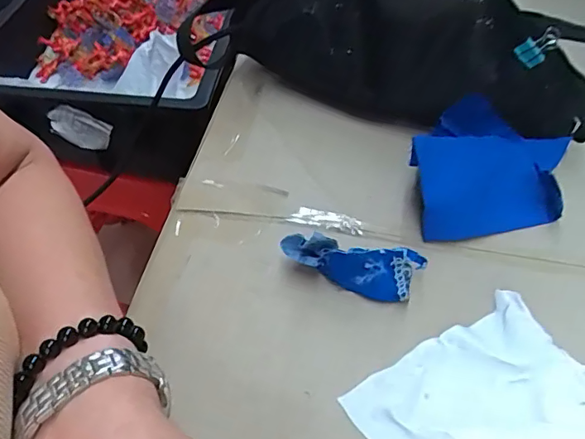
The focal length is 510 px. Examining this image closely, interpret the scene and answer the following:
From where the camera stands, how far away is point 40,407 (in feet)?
0.595

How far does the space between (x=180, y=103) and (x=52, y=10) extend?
0.351 m

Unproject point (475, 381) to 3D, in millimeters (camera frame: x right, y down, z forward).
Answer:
(95, 84, 271)

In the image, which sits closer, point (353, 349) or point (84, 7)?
point (353, 349)

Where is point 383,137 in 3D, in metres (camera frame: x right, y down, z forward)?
(0.073, -0.066, 0.414)

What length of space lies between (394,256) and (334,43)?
19.7cm

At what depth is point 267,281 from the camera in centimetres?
31.2

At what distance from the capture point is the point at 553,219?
35.5 centimetres

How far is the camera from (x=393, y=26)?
383mm

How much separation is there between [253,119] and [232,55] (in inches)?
2.91

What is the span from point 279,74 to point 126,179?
0.350 metres

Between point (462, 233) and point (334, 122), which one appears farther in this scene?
point (334, 122)

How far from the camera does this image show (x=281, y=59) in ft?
1.424

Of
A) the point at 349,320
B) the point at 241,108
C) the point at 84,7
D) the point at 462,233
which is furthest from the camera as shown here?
the point at 84,7

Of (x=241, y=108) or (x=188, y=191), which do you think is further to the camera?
(x=241, y=108)

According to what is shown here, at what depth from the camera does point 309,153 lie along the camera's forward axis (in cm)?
39.7

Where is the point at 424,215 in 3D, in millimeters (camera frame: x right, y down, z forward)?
(85, -2, 333)

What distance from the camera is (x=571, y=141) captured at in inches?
15.04

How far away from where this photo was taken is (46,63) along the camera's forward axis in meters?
0.711

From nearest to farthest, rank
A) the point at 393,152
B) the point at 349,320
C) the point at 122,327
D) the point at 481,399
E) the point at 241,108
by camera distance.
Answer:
the point at 122,327 < the point at 481,399 < the point at 349,320 < the point at 393,152 < the point at 241,108

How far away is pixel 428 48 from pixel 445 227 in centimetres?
13.7

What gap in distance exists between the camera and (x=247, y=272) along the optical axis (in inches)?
12.42

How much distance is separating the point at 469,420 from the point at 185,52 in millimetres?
341
